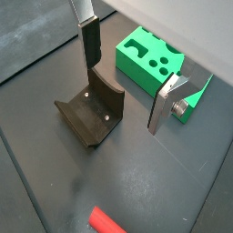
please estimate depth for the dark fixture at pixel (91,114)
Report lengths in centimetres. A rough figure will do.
34
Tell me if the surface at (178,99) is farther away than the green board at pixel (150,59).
nope
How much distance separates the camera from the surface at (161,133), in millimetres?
331
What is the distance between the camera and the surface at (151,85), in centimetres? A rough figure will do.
36
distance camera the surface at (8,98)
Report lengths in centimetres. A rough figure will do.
37
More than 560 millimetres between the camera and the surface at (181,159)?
nope
